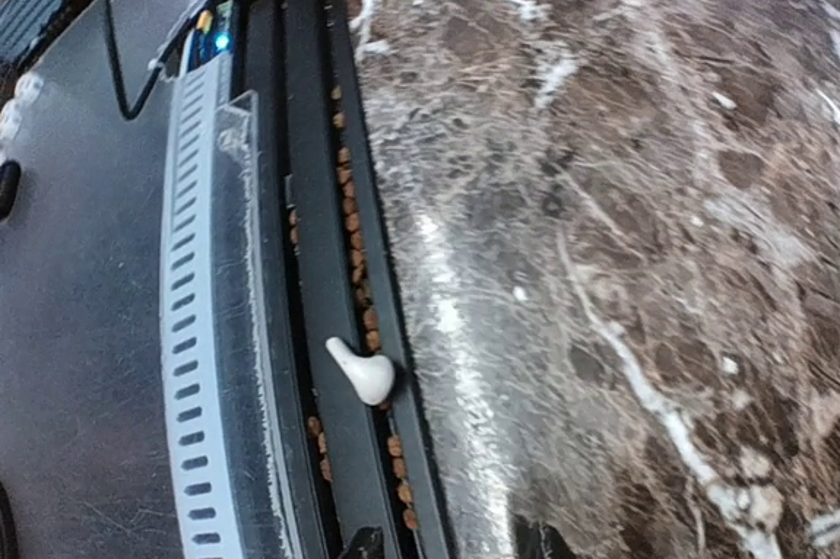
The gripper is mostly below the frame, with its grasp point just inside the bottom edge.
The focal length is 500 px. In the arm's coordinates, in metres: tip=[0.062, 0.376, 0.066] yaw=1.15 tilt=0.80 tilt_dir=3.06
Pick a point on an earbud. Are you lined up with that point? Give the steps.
Earbud: pixel (371, 375)
Where the gripper would land if lowered vertically: (514, 514)
Offset right in the picture ≈ -0.045 m
Offset up in the picture ≈ 0.044 m
Picture right, in the arm's axes = (cos(yaw), sin(yaw)) = (cos(1.15), sin(1.15)) = (0.408, 0.913)
Picture up, in the arm's axes = (-sin(yaw), cos(yaw)) = (-0.913, 0.408)
Move = offset right × picture right + offset up × picture up = -0.045 × (0.408, 0.913) + 0.044 × (-0.913, 0.408) = (-0.059, -0.023) m
Goal = tip + move = (0.062, 0.376) + (-0.059, -0.023) = (0.003, 0.353) m
Distance to move = √((-0.059)² + (-0.023)²) = 0.063 m
Lined up (within 0.02 m)? 0.063 ≥ 0.02, so no
